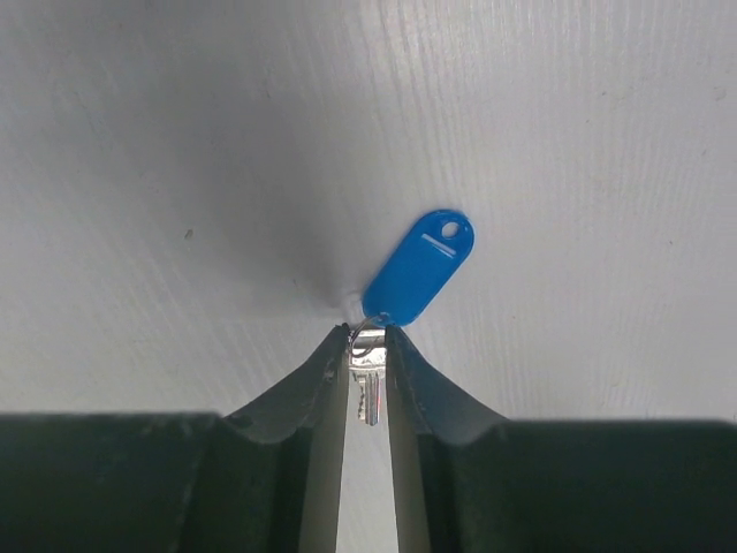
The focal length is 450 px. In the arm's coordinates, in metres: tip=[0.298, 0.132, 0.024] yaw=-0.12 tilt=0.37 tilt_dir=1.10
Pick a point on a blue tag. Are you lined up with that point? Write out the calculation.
Blue tag: pixel (439, 242)
Spot straight below the gripper: (361, 316)
Gap right in the picture ≈ 0.026 m
Gap up in the picture ≈ 0.027 m
Picture right, in the arm's axes = (cos(yaw), sin(yaw)) = (cos(-0.12), sin(-0.12)) = (0.993, -0.120)
Picture up, in the arm's axes = (-sin(yaw), cos(yaw)) = (0.120, 0.993)
Move = gap right × picture right + gap up × picture up = 0.026 × (0.993, -0.120) + 0.027 × (0.120, 0.993) = (0.029, 0.024) m
Goal = tip + move = (0.298, 0.132) + (0.029, 0.024) = (0.327, 0.156) m
Distance to move = √(0.029² + 0.024²) = 0.038 m
Lined up (within 0.02 m)? 0.038 ≥ 0.02, so no
